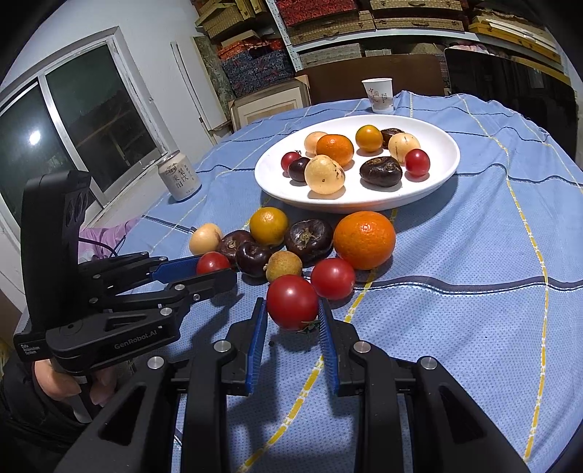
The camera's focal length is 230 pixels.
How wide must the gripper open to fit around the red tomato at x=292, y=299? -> Probably around 0.028 m.
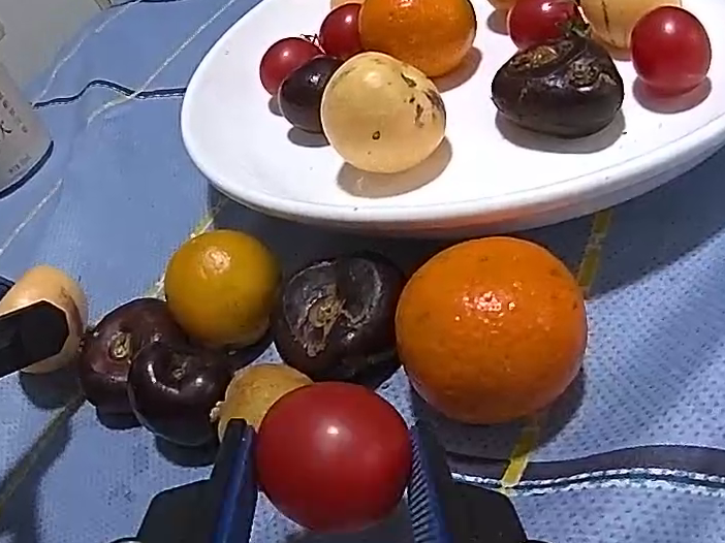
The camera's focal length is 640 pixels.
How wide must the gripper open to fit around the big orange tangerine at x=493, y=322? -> Probably around 0.043 m.
